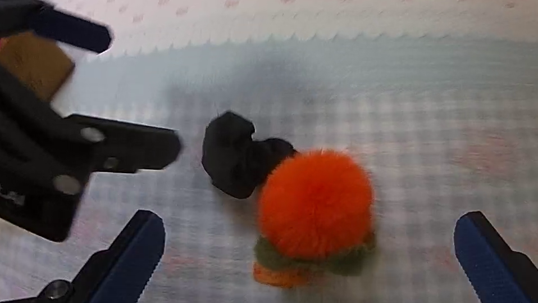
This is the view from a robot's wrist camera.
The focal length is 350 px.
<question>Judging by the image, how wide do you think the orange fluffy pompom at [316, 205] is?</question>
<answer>Roughly 2.6 inches.</answer>
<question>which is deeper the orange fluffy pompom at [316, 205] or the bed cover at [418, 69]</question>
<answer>That would be the bed cover.</answer>
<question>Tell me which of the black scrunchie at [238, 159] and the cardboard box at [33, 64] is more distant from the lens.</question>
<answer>That's the cardboard box.</answer>
